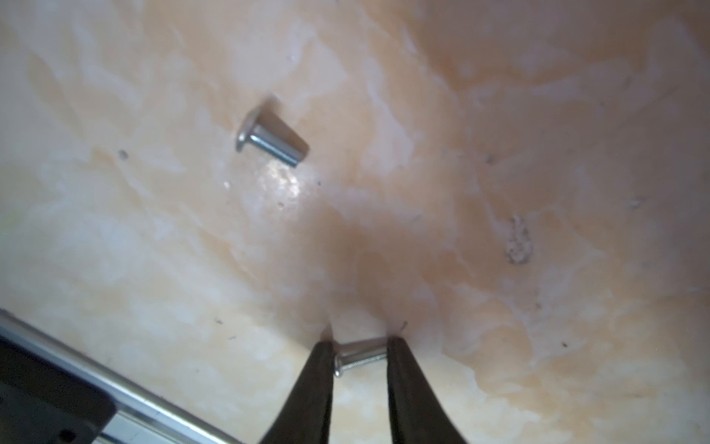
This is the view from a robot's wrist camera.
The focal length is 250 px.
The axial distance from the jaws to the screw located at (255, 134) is 0.006 m.
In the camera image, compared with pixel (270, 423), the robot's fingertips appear higher.
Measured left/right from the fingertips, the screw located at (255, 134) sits 0.028 m left.
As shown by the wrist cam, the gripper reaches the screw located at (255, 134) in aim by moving up.
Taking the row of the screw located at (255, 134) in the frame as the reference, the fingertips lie below it.
